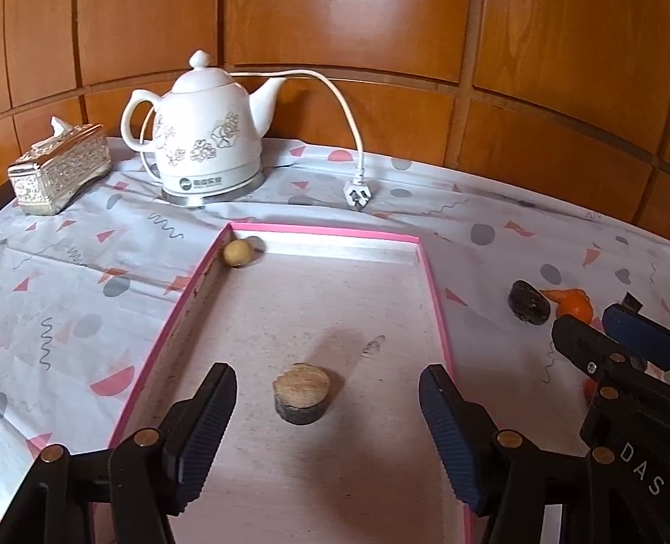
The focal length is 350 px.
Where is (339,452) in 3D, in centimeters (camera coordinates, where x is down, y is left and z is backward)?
(10.5, -0.3, -18.2)

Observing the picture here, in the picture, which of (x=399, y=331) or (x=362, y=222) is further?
(x=362, y=222)

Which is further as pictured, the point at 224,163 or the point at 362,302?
the point at 224,163

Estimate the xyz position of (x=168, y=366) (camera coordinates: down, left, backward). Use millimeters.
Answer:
(65, 113, -211)

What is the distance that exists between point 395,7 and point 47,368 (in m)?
0.578

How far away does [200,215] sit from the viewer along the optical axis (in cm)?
39.0

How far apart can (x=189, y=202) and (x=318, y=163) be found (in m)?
0.196

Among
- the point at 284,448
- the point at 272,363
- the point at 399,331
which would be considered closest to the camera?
the point at 284,448

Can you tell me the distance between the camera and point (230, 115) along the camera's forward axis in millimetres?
372

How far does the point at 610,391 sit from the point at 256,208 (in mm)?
374

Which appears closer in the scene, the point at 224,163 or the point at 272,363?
the point at 272,363

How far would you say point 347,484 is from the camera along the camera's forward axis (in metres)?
0.166

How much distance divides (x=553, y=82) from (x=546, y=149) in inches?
4.27

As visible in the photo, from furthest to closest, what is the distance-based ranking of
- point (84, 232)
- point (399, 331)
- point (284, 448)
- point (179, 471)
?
point (84, 232), point (399, 331), point (284, 448), point (179, 471)

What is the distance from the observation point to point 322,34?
41.8 centimetres

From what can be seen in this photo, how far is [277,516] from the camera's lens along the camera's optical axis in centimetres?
14.8

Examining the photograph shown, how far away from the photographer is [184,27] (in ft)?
1.429

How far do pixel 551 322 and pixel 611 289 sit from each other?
0.154 m

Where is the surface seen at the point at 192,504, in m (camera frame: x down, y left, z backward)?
(0.127, 0.077, -0.146)

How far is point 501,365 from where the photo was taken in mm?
242

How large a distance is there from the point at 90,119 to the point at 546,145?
0.893 meters

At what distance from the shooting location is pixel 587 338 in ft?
0.382

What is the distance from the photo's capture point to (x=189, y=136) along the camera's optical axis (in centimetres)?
36.3
